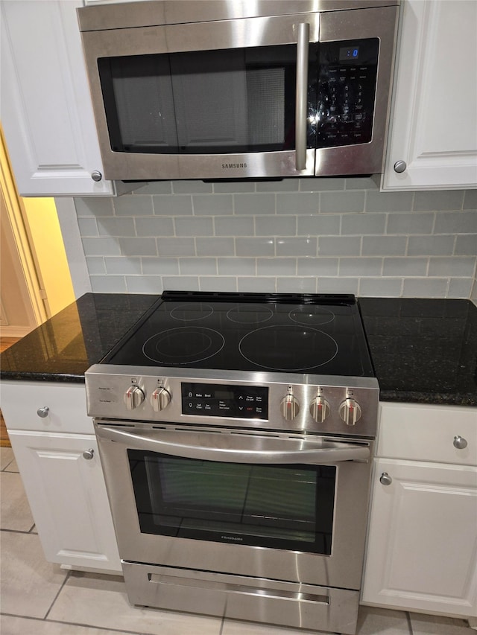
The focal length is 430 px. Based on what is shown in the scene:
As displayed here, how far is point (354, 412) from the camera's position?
110 centimetres

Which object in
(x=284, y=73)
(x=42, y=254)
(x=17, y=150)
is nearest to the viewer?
(x=284, y=73)

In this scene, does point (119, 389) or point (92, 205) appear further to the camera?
point (92, 205)

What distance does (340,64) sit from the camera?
1.08 metres

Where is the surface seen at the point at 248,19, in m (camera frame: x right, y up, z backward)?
(0.02, 0.73, -1.06)

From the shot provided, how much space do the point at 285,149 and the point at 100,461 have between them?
1089 mm

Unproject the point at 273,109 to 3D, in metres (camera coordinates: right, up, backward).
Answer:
(0.09, 0.55, -1.14)

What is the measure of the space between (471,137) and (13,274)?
11.1 ft

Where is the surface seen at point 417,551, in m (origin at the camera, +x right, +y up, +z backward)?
(0.55, -0.71, -1.31)

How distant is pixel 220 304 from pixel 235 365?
1.68 ft

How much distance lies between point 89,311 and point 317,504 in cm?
108

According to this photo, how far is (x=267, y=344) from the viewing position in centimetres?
137

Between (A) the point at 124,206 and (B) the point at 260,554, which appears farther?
(A) the point at 124,206

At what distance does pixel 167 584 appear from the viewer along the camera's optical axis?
4.88 feet

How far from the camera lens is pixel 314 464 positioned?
3.86ft

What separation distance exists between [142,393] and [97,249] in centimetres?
83

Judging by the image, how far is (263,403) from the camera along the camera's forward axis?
3.78 ft

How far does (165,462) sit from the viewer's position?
1305 millimetres

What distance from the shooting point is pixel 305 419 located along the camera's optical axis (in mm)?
1139

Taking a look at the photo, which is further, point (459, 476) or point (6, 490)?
point (6, 490)

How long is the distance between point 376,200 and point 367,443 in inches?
34.3

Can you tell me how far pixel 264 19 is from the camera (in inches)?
41.3

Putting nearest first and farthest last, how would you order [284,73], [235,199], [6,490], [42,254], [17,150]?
[284,73] → [17,150] → [235,199] → [6,490] → [42,254]
